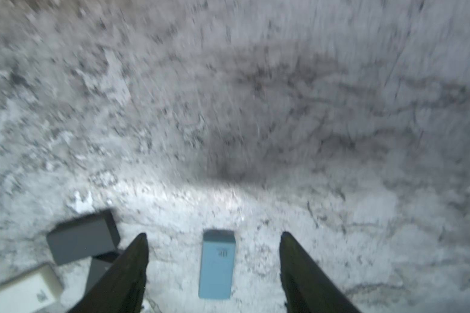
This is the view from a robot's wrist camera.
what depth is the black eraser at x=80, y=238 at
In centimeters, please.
Close to 14 cm.
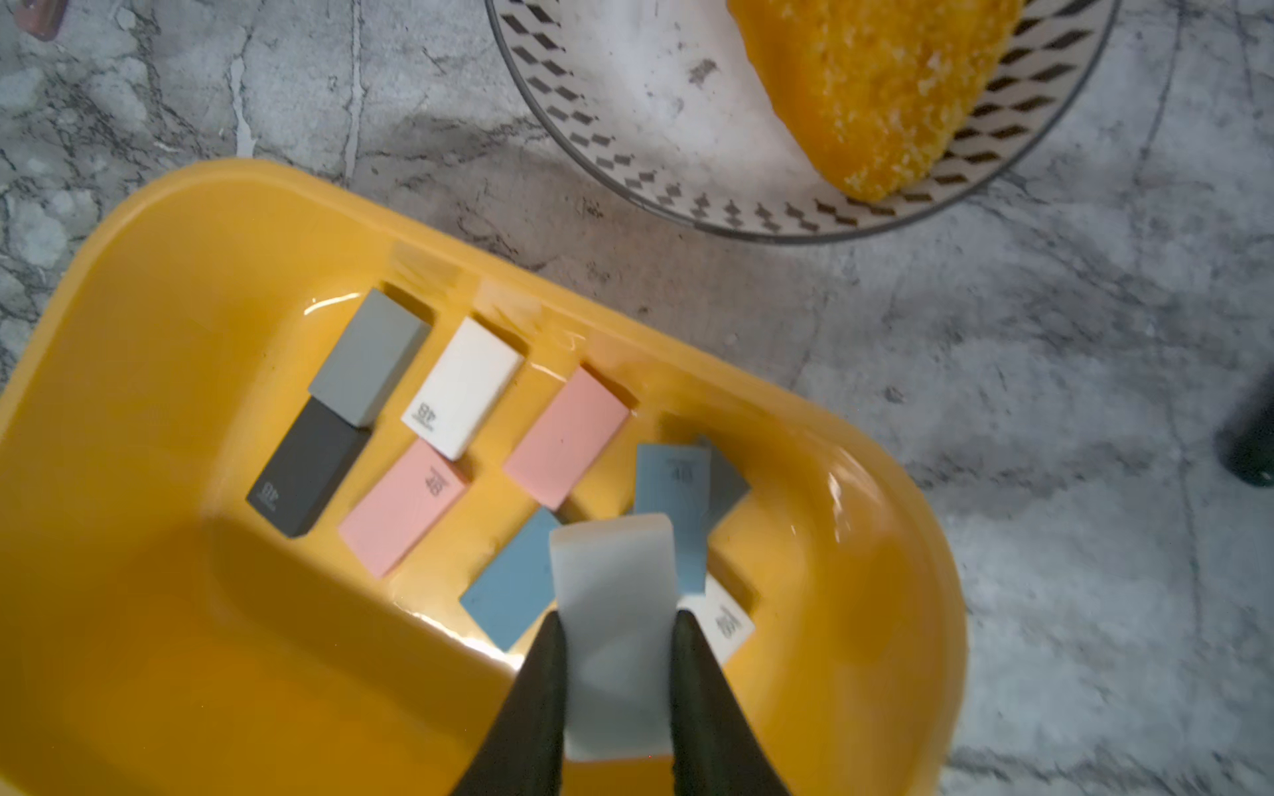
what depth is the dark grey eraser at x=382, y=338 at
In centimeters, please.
Close to 17 cm.
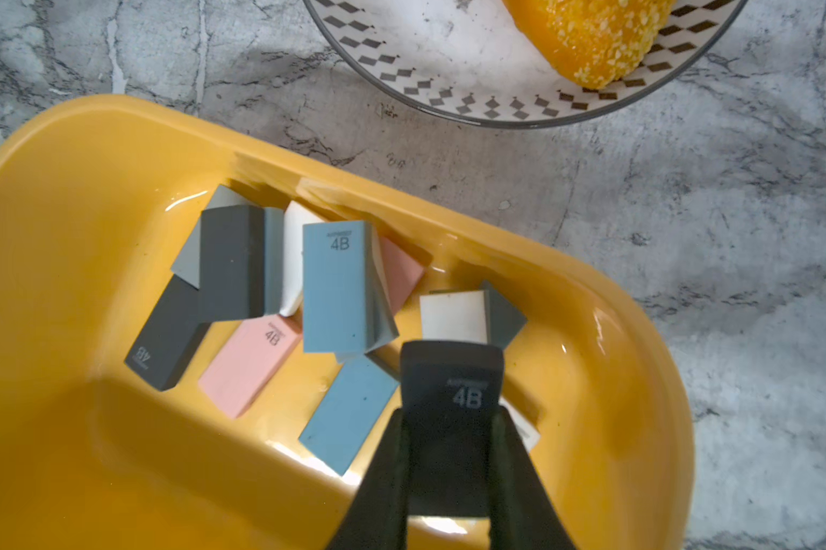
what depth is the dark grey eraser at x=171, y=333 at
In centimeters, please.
Close to 17 cm.
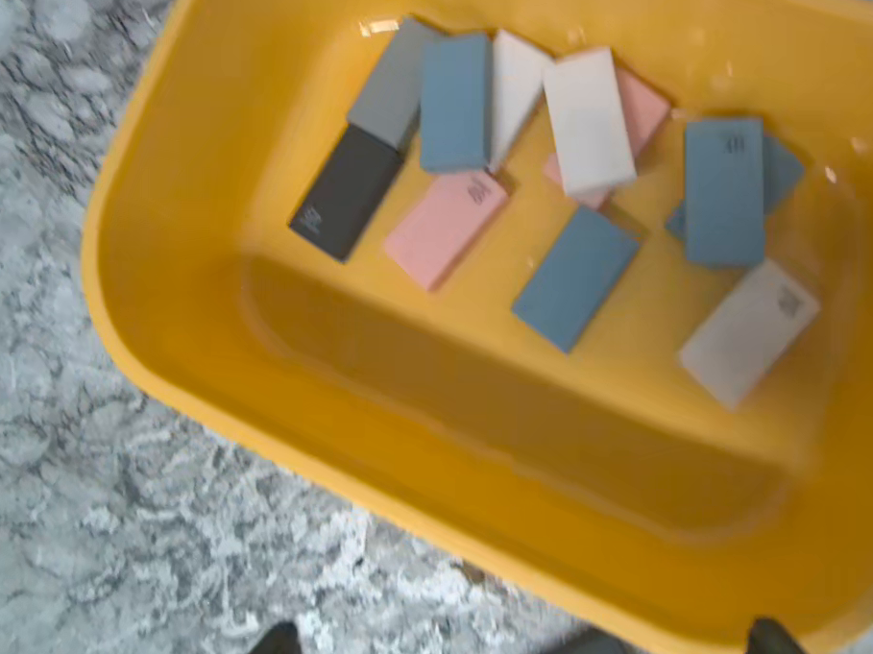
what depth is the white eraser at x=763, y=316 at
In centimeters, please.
Close to 21 cm.
